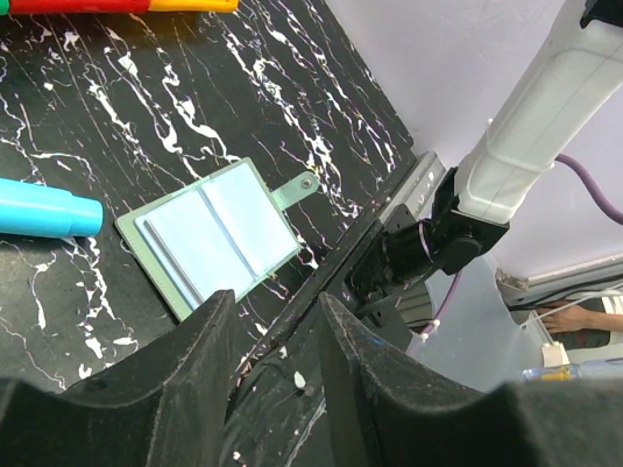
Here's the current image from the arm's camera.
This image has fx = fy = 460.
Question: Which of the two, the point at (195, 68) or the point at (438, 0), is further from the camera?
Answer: the point at (438, 0)

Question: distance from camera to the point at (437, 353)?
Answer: 58.3 cm

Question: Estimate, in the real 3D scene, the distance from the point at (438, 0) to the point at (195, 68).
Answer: 40.0 cm

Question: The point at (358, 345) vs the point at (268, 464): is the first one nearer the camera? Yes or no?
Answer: yes

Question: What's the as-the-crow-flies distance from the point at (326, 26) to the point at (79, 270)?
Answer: 53.9 cm

